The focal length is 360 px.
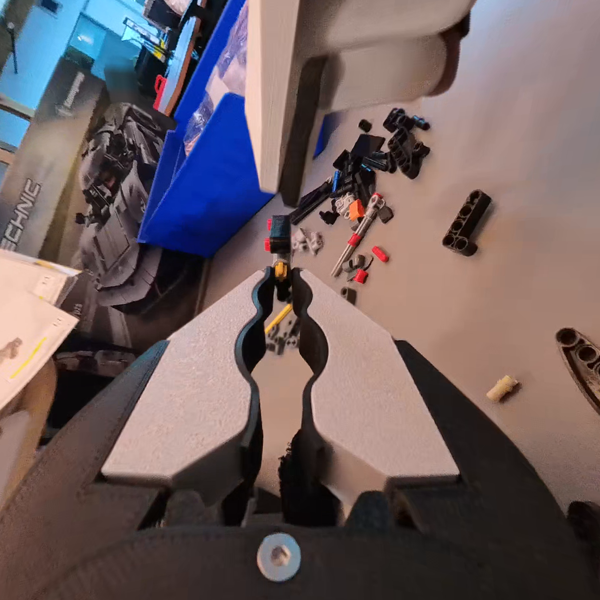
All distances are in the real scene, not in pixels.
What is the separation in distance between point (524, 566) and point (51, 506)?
73mm

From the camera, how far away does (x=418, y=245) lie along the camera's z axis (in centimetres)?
21.4

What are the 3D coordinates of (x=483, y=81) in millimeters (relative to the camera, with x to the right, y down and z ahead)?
(103, -124, 212)

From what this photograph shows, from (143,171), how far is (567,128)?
51.3 cm

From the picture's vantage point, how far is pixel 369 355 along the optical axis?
3.57 inches

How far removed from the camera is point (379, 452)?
0.067 meters

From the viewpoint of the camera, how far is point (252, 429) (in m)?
0.071

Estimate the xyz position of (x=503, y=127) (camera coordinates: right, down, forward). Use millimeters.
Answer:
(104, -89, 192)

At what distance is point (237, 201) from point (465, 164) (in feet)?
0.860

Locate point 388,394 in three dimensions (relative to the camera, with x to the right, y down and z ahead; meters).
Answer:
(0.019, 0.021, 0.080)

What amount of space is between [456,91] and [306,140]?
138 mm

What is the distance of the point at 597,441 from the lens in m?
0.125

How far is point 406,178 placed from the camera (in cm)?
24.0

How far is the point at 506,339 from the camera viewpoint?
0.520 ft

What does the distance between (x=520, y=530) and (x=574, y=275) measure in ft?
0.405

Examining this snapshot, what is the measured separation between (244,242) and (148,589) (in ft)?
1.342

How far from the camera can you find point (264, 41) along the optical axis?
0.099 m

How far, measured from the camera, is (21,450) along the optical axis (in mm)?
280
